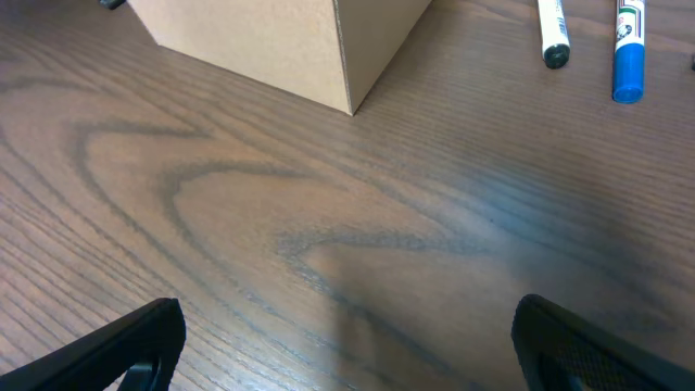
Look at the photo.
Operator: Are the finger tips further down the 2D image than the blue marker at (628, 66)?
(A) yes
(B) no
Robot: (A)
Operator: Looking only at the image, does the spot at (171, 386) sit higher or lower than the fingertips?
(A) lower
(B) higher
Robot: (A)
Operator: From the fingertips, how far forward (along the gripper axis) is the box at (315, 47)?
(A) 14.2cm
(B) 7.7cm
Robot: (A)
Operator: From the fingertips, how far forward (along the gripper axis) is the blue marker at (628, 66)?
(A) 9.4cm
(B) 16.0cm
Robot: (B)
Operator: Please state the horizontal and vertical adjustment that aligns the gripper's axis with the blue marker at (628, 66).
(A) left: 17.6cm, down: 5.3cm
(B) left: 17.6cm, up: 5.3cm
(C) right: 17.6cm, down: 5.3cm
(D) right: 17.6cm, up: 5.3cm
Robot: (D)
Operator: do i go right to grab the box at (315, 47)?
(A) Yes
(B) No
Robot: (B)
